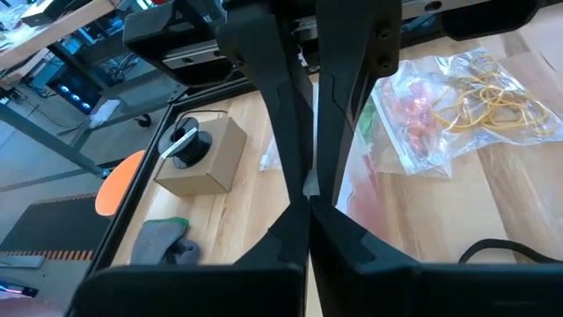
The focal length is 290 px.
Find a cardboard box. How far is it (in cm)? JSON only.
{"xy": [206, 179], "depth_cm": 38.5}
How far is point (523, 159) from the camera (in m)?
0.27
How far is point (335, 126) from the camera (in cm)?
10.9
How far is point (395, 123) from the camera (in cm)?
34.0
